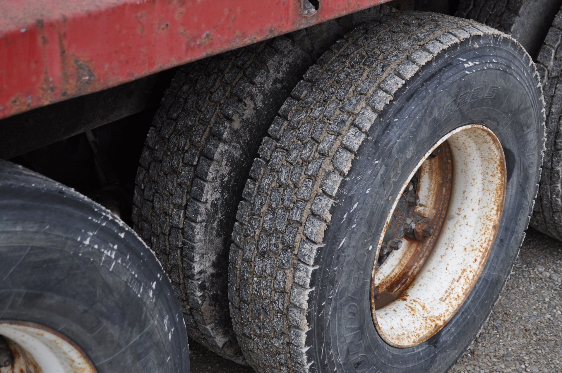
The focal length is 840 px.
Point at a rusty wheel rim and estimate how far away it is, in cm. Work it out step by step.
Location: (438, 236)
Edges: (394, 345), (483, 126)
Size in pixels = sqrt((483 - 394)^2 + (345 - 126)^2) = 236 px
Physical size: about 58.0 cm
Depth = focal length * physical size / size in pixels = 840 * 58.0 / 236 = 206.4 cm
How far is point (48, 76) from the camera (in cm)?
119.6
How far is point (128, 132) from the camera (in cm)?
200.9
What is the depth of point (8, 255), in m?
1.268
